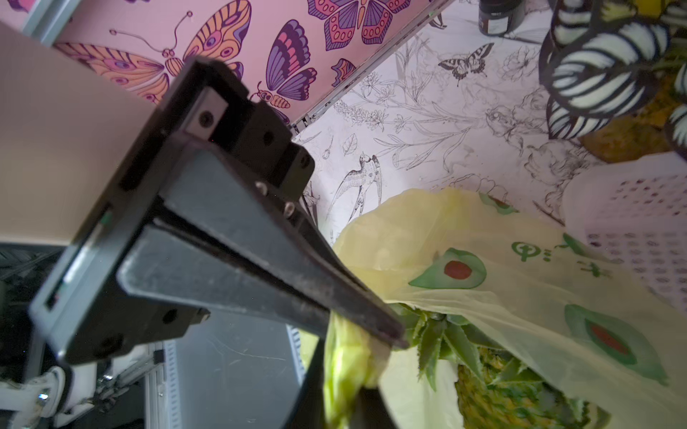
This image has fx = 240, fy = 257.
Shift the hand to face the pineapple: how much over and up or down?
right 14.8 cm / down 14.6 cm
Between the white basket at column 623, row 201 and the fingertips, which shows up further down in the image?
the fingertips
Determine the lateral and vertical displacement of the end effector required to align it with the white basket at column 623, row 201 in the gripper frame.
right 31.8 cm / down 2.4 cm
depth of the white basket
26.9 cm
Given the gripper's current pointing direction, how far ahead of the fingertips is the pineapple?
6.0 cm
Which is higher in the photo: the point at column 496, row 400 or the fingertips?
the fingertips
